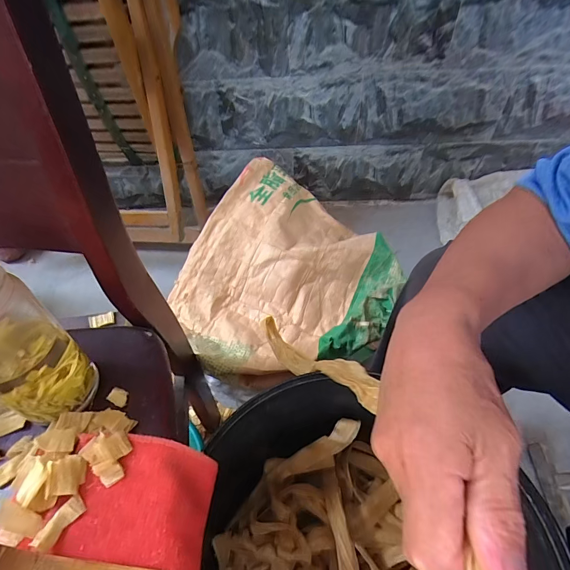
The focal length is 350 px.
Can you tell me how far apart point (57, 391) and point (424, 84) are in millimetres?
1188

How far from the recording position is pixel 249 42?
78.8 centimetres

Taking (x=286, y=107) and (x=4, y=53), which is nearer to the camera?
(x=4, y=53)

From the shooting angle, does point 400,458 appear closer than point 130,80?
Yes

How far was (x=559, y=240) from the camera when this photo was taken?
286 mm

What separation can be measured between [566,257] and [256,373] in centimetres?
40.6

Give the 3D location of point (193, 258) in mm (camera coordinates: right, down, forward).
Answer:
(-184, -52, 700)

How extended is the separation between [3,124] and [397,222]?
4.035 ft

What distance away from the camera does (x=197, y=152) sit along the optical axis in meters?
1.03

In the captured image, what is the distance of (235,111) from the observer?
0.94 m

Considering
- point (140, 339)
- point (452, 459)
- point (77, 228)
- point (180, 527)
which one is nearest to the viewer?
point (452, 459)

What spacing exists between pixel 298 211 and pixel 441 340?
0.58 m

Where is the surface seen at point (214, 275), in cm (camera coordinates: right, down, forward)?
(-13.9, -1.9, 69.1)

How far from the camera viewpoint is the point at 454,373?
0.611 ft

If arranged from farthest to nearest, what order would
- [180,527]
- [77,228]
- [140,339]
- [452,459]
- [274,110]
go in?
1. [274,110]
2. [140,339]
3. [77,228]
4. [180,527]
5. [452,459]

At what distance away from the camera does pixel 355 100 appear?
3.410ft

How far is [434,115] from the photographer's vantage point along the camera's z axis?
109.4cm

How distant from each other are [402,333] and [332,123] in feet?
3.22

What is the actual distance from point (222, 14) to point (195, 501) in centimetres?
85.8

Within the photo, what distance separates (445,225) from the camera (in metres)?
1.13

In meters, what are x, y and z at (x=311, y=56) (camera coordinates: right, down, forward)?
(0.065, -0.574, 0.875)

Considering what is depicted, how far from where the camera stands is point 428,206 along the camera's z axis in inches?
50.85

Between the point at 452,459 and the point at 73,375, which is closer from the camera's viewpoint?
the point at 452,459
